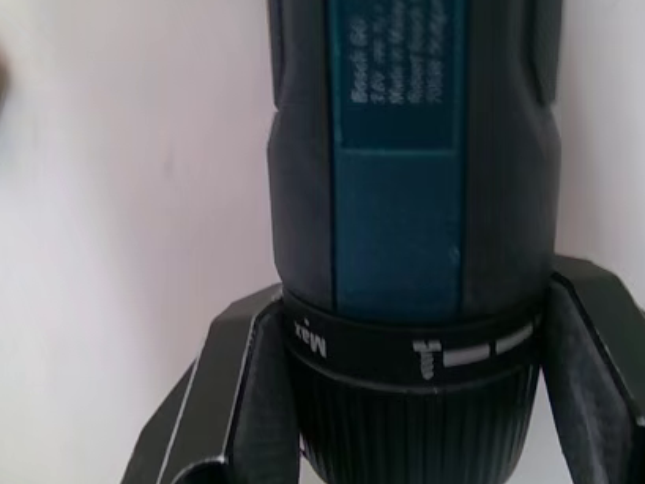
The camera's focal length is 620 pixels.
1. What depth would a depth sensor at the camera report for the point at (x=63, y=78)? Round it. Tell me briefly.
About 5 in from the camera.
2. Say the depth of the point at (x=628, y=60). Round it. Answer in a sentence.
I'd estimate 4 in.
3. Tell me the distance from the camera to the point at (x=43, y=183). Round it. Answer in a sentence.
The depth is 5 in.
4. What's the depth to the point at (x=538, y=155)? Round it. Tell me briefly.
Close to 3 in.
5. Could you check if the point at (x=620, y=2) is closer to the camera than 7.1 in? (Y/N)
Y.
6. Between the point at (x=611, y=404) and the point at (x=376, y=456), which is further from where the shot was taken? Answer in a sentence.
I think the point at (x=376, y=456).
